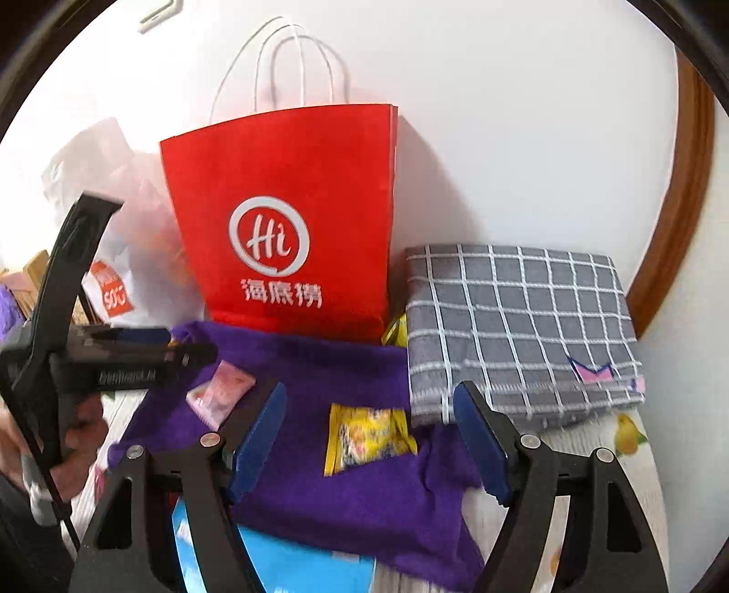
Q: Can you tell me which is farther away, the yellow snack seen at (364, 434) or the checked cloth seen at (519, 324)?
A: The checked cloth.
Q: How far is the checked cloth seen at (519, 324) away from the yellow snack seen at (364, 434)?
A: 21.3 cm.
Q: Guess how far the red bag seen at (287, 219) is from the lens.
A: 23.0 cm.
